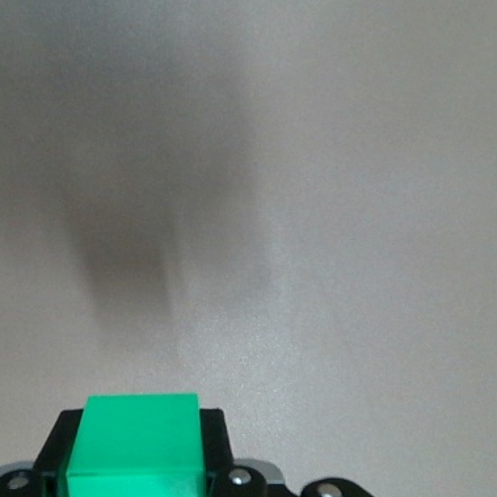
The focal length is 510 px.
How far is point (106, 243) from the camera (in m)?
0.247
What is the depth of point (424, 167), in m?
0.239
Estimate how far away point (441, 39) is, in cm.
23.2
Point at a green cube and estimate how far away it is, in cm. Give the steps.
Pixel: (135, 471)
Edge pixels: (67, 478), (205, 478)
Size in pixels = 205 - 67 = 138 px
Physical size ≈ 3.3 cm
Distance from the camera = focal length * physical size / size in pixels = 510 * 3.3 / 138 = 12.2 cm
